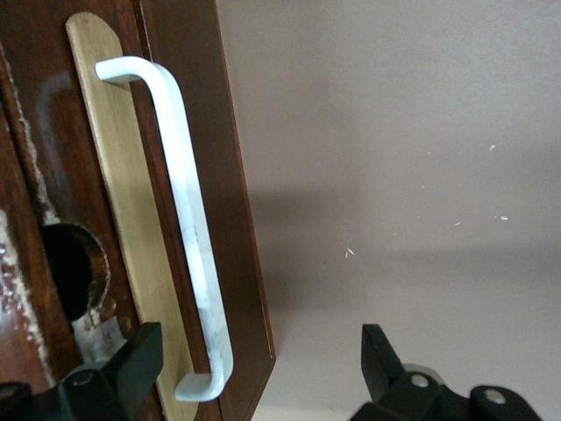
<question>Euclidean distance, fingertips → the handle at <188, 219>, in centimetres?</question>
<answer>roughly 6.9 cm</answer>
